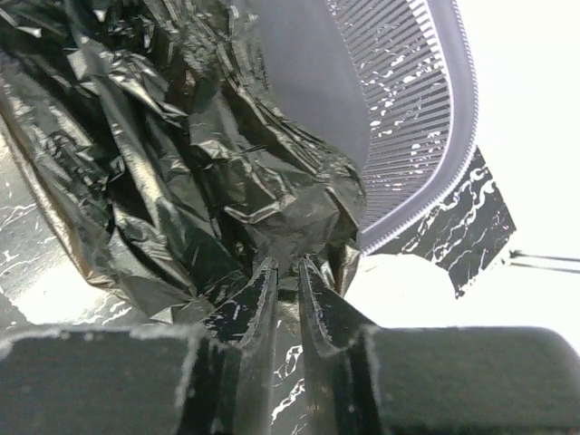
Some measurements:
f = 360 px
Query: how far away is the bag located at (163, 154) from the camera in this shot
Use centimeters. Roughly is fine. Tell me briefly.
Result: Maybe 14 cm.
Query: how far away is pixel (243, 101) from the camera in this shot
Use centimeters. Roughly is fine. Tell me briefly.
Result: Maybe 14 cm.
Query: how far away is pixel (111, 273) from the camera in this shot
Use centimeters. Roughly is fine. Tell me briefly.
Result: Maybe 15 cm.
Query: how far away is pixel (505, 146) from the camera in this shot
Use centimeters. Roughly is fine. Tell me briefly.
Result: Maybe 63 cm.
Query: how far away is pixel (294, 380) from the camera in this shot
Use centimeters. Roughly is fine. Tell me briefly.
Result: Maybe 51 cm.
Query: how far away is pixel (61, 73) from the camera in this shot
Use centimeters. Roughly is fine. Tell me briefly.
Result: Maybe 14 cm.
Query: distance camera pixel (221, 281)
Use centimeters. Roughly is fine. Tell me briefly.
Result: 15 cm.
